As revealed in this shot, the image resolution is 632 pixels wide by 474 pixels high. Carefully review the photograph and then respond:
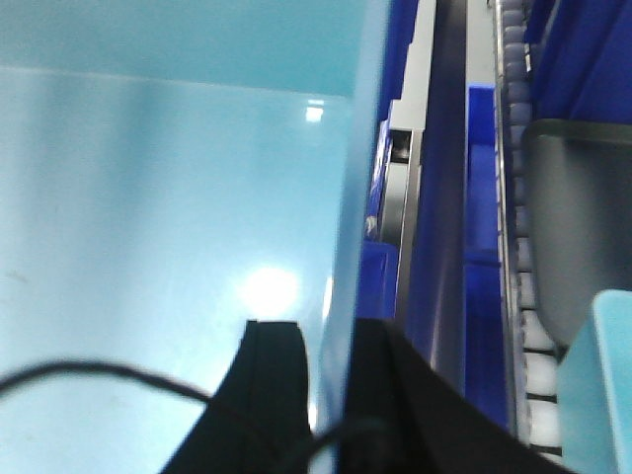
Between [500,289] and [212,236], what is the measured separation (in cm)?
30.2

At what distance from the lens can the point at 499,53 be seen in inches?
22.72

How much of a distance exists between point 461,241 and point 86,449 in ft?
0.942

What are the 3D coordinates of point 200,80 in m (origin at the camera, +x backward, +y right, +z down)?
(-0.229, -0.053, -0.065)

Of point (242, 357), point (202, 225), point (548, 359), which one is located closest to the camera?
point (242, 357)

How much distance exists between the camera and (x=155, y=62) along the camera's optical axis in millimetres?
234

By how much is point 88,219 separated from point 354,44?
153mm

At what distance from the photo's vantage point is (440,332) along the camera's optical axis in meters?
0.349

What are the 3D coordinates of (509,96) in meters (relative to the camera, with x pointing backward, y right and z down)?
(-0.539, 0.209, -0.136)

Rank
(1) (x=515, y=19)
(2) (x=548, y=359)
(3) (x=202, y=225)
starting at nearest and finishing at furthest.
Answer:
(3) (x=202, y=225)
(2) (x=548, y=359)
(1) (x=515, y=19)

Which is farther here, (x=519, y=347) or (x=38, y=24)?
(x=519, y=347)

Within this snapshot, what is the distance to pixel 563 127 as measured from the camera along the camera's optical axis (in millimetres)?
493

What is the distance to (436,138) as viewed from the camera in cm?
45.0

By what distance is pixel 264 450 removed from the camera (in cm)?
7.3

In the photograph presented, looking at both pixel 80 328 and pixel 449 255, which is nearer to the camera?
pixel 80 328

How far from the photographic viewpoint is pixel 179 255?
0.680ft

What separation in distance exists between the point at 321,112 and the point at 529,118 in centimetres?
35.1

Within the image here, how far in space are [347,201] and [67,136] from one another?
168mm

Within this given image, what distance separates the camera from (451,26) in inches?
21.43

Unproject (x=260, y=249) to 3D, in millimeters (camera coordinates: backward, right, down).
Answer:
(-208, -24, 12)

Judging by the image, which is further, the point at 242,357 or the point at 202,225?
the point at 202,225

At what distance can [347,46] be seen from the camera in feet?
0.810

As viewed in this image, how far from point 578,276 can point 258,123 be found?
0.324 m
